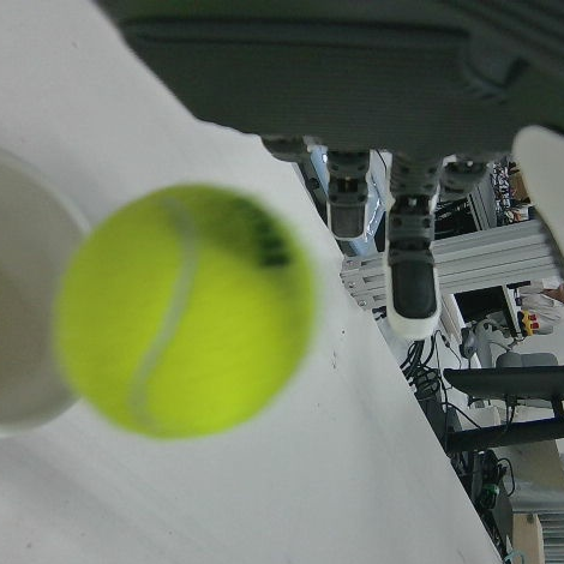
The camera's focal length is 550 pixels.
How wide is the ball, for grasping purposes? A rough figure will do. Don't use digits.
Sixty-seven millimetres

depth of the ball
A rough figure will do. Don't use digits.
One hundred thirty-six millimetres

